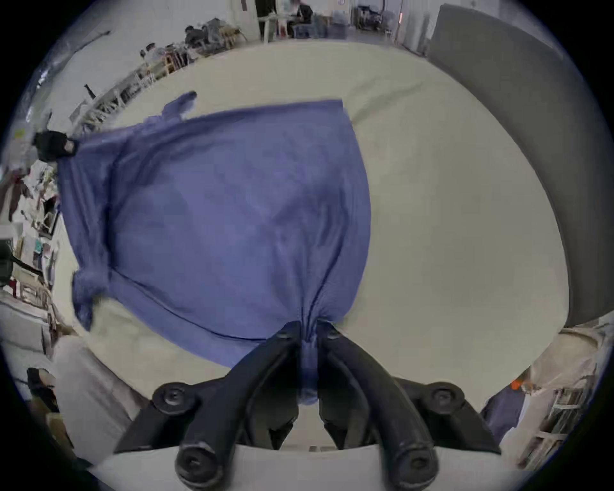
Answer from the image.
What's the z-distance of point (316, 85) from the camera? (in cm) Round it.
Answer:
Looks like 29 cm.
